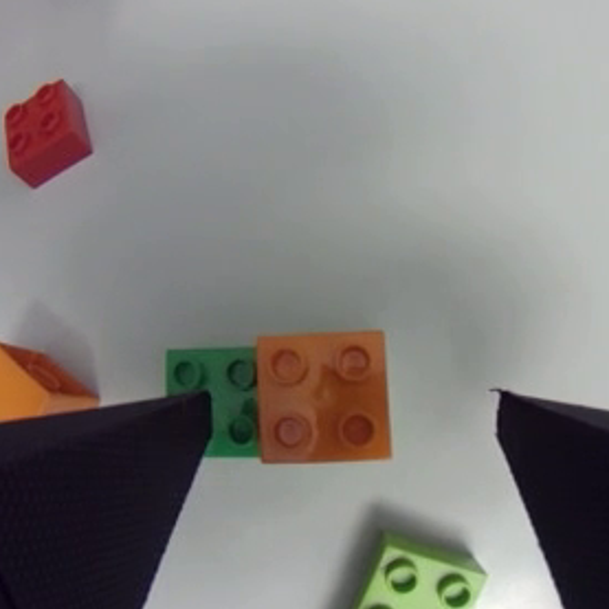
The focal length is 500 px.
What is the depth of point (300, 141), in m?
0.177
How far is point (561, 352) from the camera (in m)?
0.155
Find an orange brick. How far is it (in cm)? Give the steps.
Location: (324, 403)
Edges: (320, 334), (325, 461)
Span in pixels = √((325 - 320)² + (461 - 334)²) = 127 px
True span ≈ 3.1 cm
Depth = focal length × true span / span in pixels = 500 × 3.1 / 127 = 12.2 cm
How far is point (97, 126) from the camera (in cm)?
18.1
